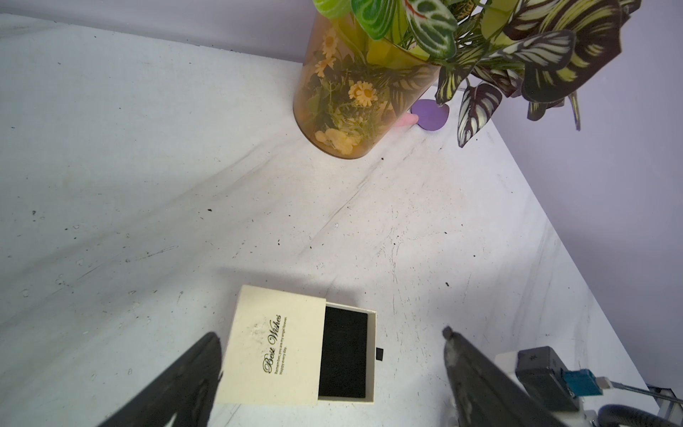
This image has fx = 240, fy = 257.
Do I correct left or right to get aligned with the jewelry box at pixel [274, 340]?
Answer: left
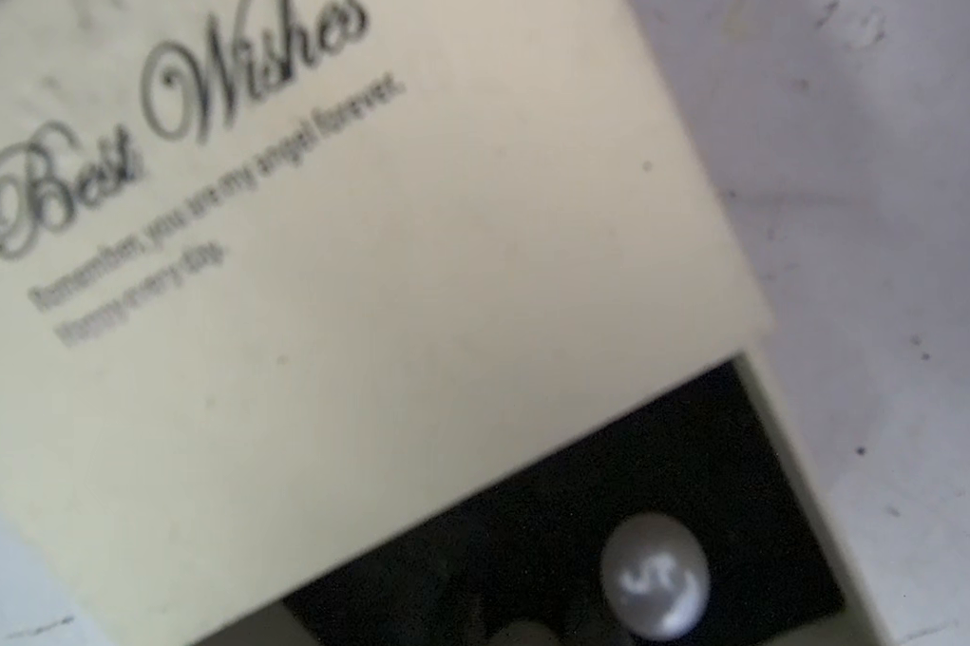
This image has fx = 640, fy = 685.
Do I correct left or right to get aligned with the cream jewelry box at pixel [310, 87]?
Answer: left
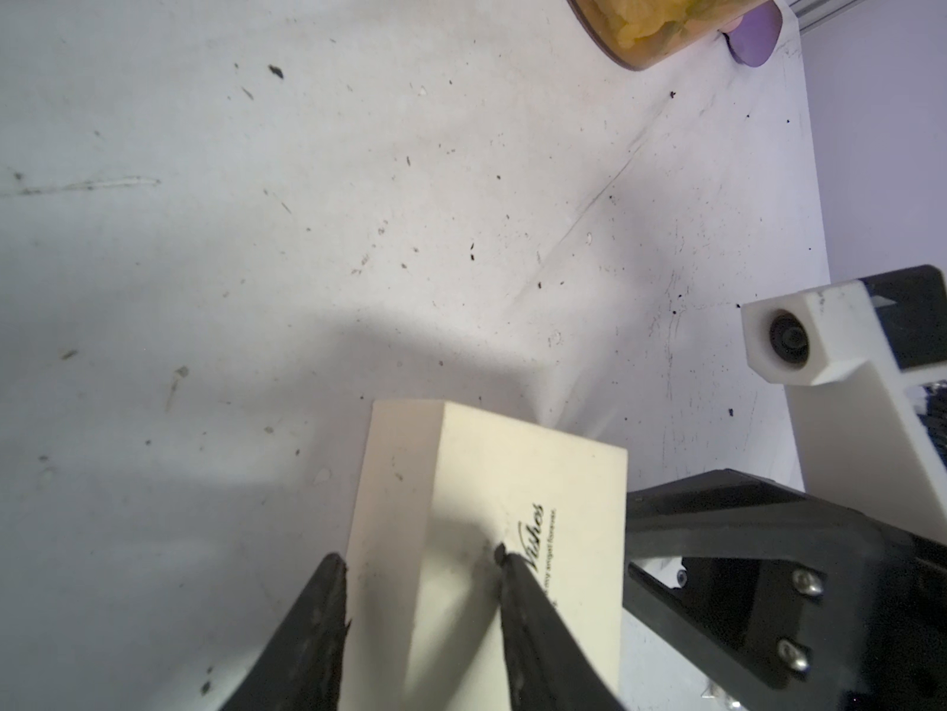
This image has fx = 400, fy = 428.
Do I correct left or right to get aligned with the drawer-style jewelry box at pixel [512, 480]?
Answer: right
